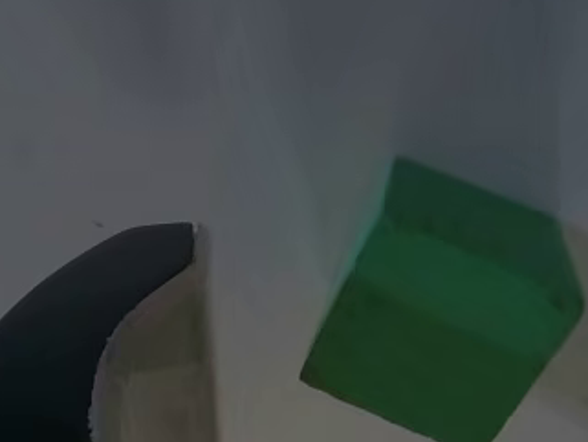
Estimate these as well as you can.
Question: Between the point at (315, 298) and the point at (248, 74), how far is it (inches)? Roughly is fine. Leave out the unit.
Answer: 2

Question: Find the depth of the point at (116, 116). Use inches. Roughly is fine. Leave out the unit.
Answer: 7

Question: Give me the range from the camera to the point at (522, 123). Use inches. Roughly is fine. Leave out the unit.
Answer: 6

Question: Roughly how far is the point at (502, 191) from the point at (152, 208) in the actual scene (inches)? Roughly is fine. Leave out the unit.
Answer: 3

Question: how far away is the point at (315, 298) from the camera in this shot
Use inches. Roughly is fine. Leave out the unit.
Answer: 7

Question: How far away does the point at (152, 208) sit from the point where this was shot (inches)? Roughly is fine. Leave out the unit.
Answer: 7

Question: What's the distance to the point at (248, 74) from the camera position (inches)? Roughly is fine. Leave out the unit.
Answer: 6

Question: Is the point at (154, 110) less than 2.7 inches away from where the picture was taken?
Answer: No

